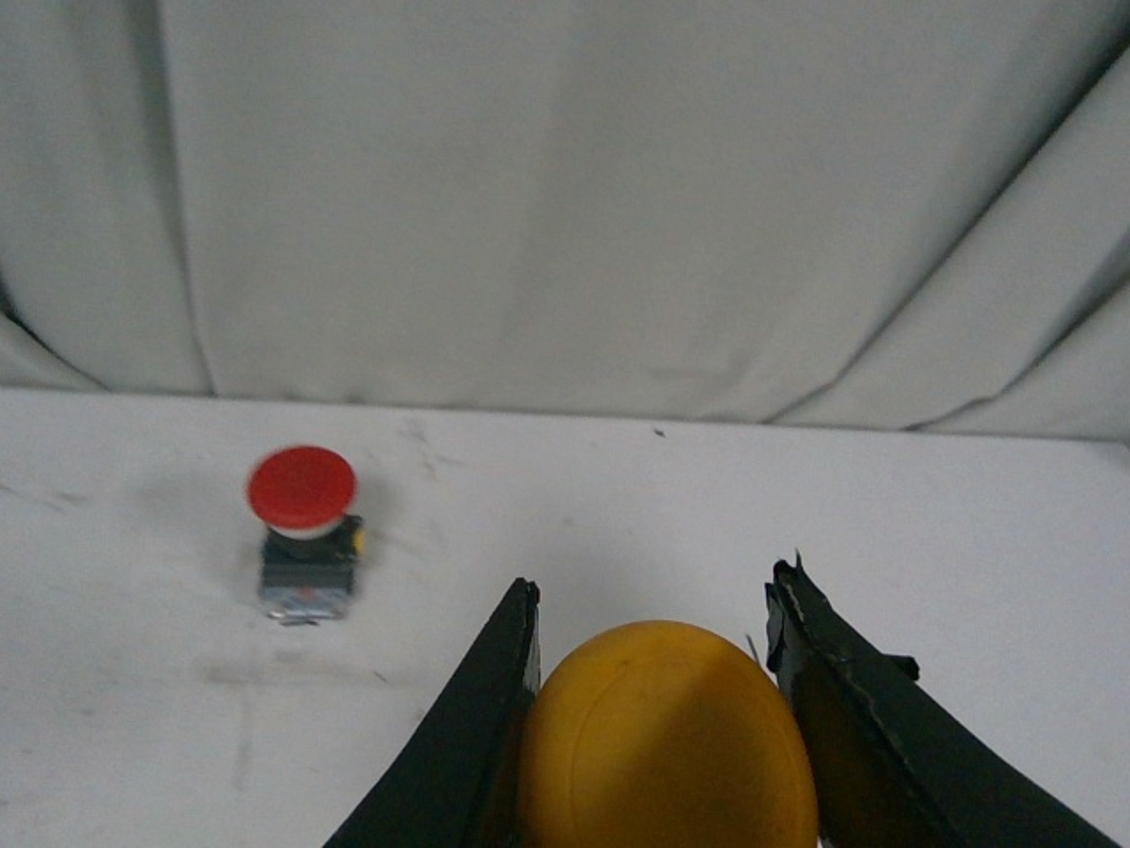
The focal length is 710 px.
The physical width of the red button at pixel (304, 486) comes out to 3.7 cm.
The actual distance between the red button at pixel (304, 486) and the yellow button at pixel (661, 741) is close to 20.5 cm.
